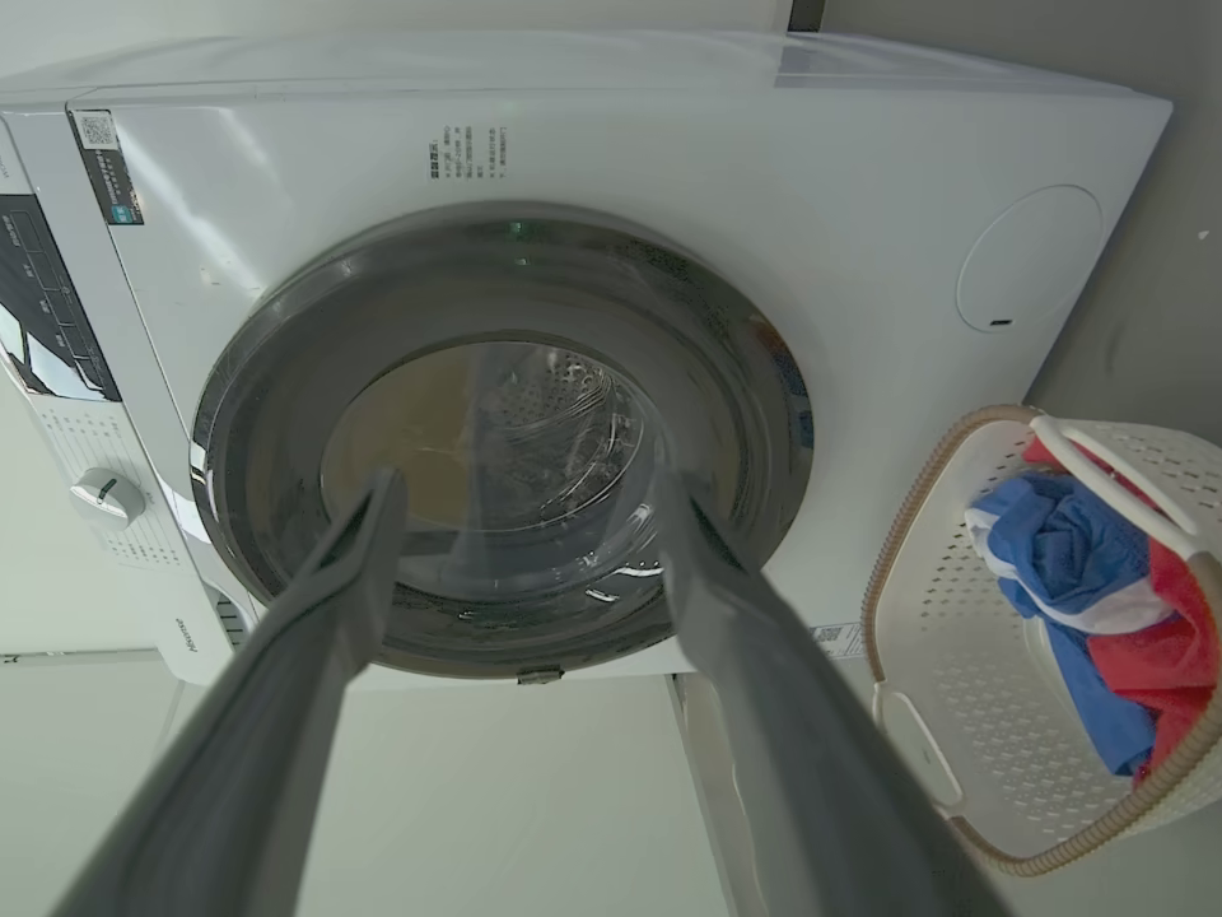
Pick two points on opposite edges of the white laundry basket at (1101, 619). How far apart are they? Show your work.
Physical size ≈ 24.1 cm
Edges: (1101, 423), (1101, 845)
Size in the image = 845 - 423 = 422 px
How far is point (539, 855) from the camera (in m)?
1.214
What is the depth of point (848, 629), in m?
0.718
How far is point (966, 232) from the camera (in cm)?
43.2
